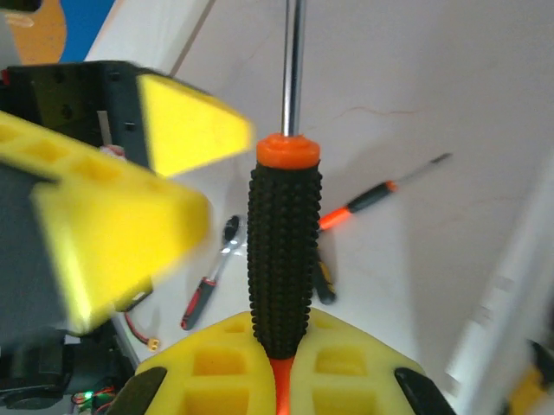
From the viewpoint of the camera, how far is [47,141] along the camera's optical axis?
81 mm

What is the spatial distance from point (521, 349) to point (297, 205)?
0.764ft

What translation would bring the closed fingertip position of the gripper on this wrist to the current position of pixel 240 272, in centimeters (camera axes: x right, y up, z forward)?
(-4.1, -4.1, 29.4)

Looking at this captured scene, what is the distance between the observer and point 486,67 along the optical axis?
0.935 ft

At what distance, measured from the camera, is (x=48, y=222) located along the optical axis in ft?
0.222

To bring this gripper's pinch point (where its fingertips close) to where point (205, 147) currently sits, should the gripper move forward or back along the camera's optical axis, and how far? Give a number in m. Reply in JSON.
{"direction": "forward", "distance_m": 0.091}

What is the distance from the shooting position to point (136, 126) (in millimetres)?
183

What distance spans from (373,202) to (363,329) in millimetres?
110

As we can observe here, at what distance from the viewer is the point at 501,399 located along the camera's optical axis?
21.2 cm

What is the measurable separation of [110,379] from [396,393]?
50.3cm

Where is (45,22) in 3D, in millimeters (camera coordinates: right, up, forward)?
(-351, 283, 514)

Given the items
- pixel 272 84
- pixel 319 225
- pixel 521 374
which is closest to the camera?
pixel 521 374

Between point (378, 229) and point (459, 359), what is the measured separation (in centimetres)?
13.8

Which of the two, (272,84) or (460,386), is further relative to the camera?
(272,84)

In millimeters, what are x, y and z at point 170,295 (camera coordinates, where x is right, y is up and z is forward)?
(-141, -118, 454)

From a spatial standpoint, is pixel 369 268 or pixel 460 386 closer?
pixel 460 386

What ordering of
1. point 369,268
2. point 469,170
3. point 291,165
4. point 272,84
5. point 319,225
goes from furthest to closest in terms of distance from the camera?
point 272,84
point 319,225
point 369,268
point 469,170
point 291,165

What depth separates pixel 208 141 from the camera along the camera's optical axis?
7.20 inches

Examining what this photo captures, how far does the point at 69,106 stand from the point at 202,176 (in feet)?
1.089

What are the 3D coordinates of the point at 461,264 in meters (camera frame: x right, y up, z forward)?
(0.140, -0.043, 0.254)

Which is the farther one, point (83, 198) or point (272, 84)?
point (272, 84)

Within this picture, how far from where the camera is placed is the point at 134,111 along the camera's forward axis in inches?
7.07

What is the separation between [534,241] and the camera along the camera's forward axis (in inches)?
7.05

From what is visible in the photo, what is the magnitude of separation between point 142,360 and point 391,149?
40.4 centimetres

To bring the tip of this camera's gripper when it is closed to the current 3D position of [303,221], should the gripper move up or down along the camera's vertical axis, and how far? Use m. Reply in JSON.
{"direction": "up", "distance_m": 0.031}

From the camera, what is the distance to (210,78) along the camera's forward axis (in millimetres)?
549

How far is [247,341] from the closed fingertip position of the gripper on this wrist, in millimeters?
22
